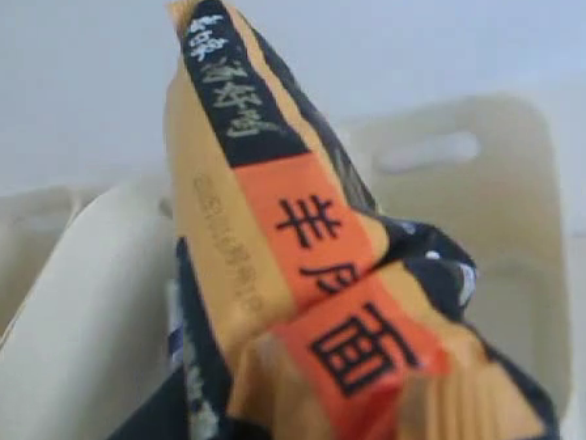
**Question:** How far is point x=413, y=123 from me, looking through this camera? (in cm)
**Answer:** The z-distance from the camera to point x=413, y=123 is 42.5 centimetres.

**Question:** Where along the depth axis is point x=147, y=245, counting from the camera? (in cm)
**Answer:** Seen from the camera, point x=147, y=245 lies at a depth of 56.0 centimetres.

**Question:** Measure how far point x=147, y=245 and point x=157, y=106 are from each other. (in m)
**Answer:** The distance of point x=147, y=245 from point x=157, y=106 is about 0.134 metres.

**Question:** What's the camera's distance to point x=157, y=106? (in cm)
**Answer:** Relative to the camera, point x=157, y=106 sits at a depth of 48.1 centimetres.

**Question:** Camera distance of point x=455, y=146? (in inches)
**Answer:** Point x=455, y=146 lies at roughly 16.6 inches from the camera.

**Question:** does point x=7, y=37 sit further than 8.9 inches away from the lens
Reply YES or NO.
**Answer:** YES

